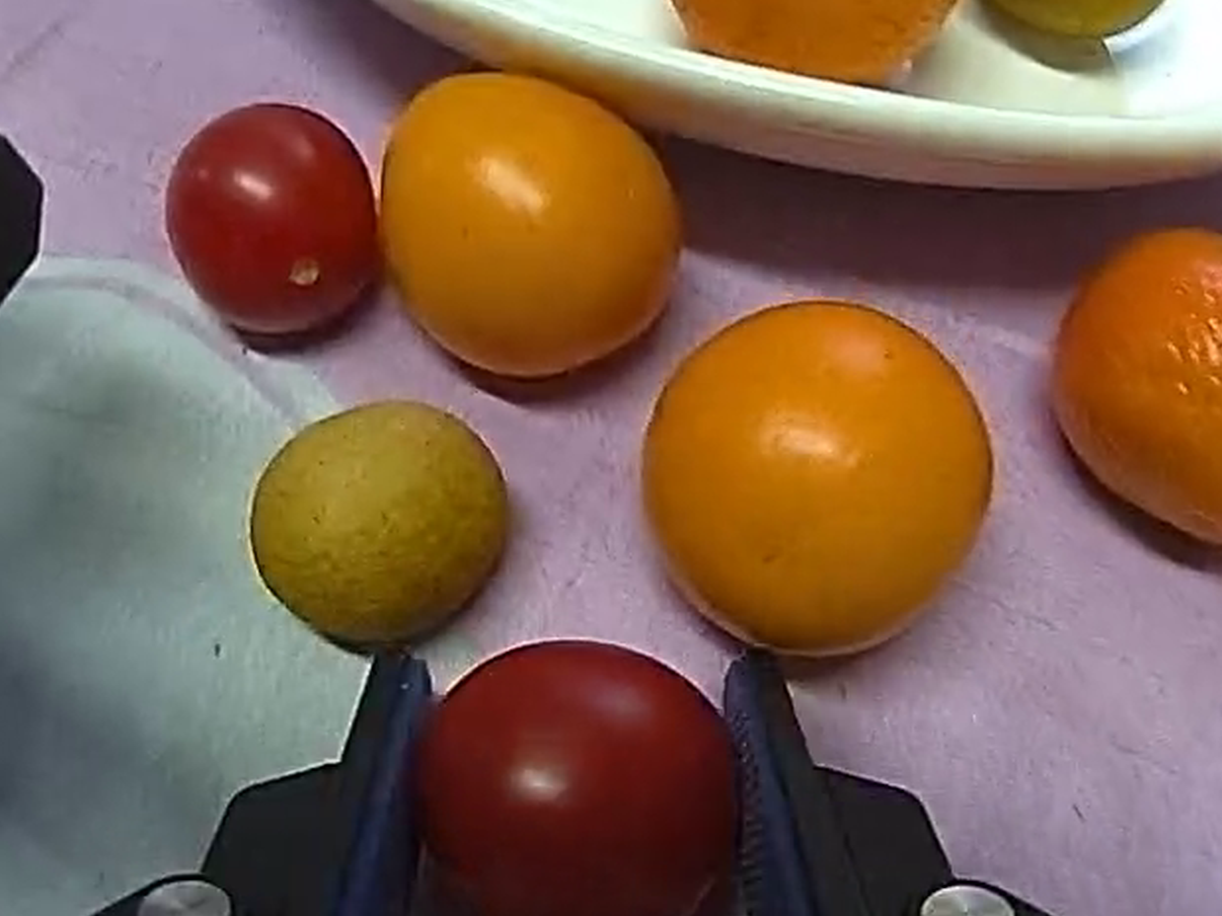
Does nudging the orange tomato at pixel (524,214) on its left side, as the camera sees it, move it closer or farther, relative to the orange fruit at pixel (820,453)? closer
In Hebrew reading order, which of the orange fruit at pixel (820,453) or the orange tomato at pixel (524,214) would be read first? the orange fruit
